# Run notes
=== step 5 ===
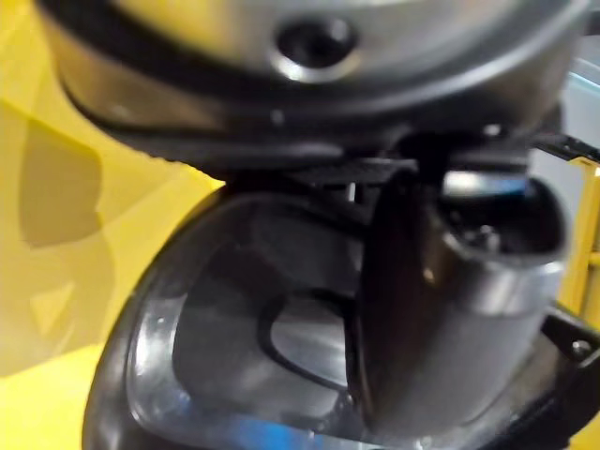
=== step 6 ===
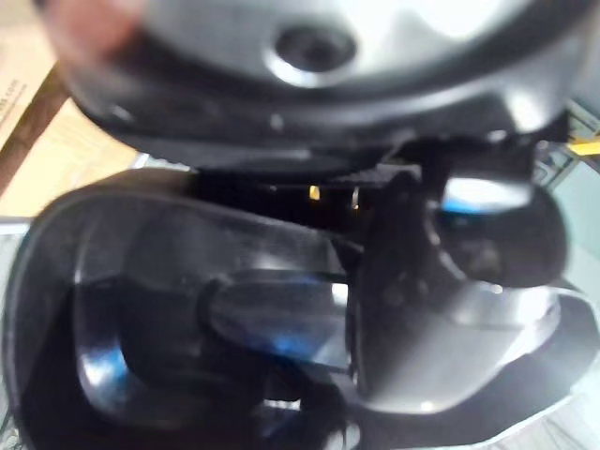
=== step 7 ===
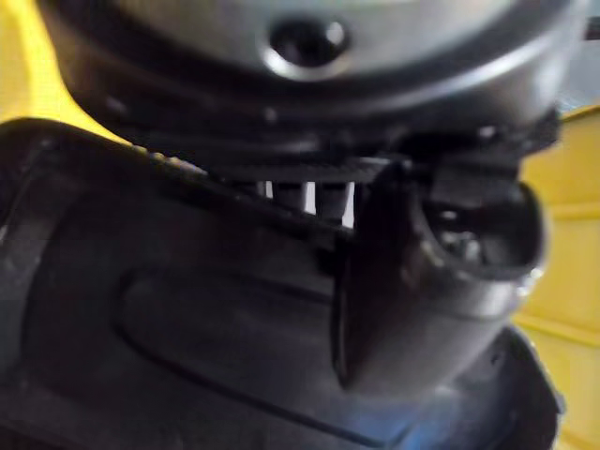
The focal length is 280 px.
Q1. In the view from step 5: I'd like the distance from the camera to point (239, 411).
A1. 0.104 m

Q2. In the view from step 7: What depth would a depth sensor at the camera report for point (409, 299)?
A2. 0.065 m

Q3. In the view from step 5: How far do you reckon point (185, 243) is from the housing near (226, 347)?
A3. 0.039 m

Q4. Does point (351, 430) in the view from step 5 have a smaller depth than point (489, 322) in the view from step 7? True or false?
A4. false

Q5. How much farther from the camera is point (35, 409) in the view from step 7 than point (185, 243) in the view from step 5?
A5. 0.025 m

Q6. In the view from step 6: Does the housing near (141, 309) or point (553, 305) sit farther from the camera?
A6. point (553, 305)

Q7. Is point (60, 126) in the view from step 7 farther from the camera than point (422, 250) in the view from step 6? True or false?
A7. true

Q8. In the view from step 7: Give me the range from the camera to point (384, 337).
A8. 0.075 m

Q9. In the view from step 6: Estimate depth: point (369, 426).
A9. 0.147 m

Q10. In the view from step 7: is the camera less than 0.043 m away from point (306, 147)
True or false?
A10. false

